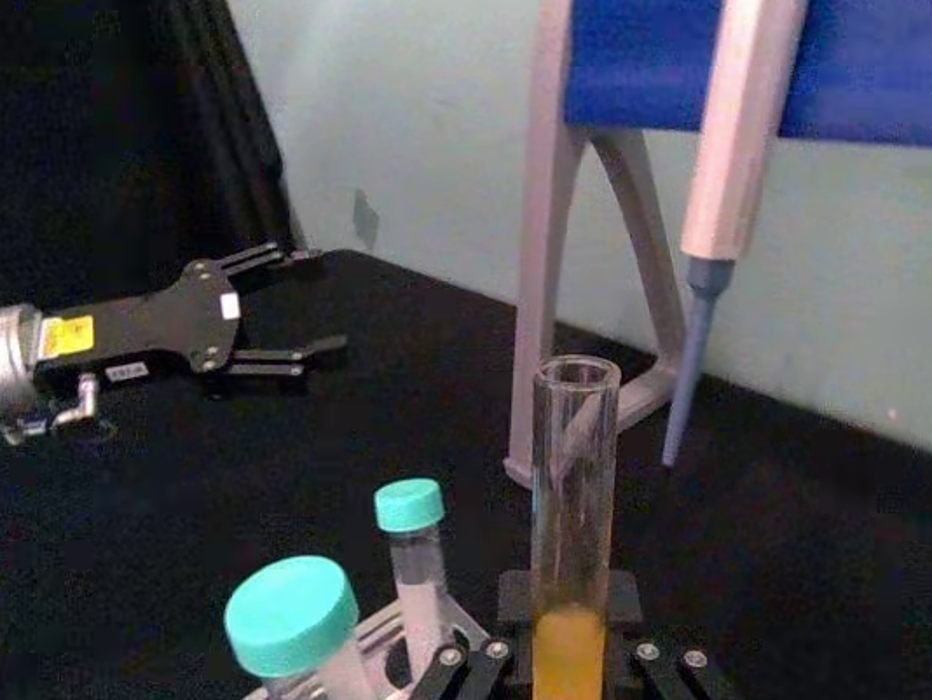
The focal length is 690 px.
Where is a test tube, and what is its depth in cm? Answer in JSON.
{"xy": [568, 587], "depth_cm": 13.6}
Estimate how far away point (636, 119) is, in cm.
31.3
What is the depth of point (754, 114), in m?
0.244
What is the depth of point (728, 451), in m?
0.426
